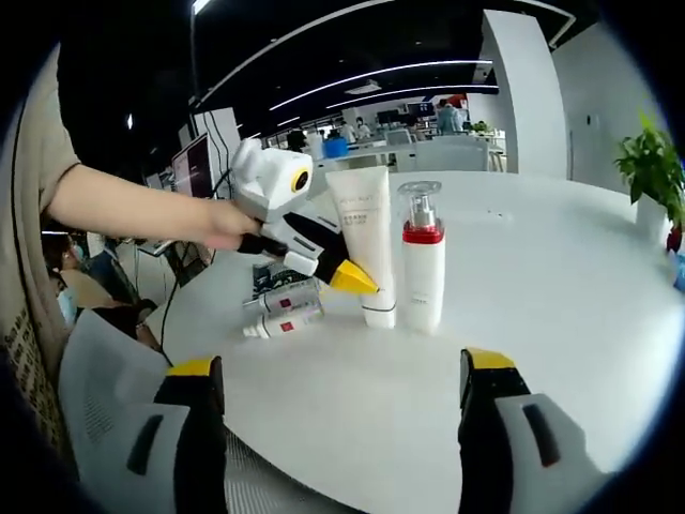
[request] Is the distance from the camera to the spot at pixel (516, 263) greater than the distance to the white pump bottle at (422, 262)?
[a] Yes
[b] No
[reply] [a] Yes
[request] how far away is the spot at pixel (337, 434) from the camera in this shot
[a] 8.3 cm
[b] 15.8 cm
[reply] [b] 15.8 cm
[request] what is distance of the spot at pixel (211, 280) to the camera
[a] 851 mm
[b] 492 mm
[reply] [b] 492 mm
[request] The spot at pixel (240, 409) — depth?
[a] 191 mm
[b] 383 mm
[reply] [a] 191 mm
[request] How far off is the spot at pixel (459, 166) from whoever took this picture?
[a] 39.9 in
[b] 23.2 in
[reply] [a] 39.9 in
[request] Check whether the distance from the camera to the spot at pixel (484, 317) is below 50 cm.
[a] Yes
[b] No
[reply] [a] Yes
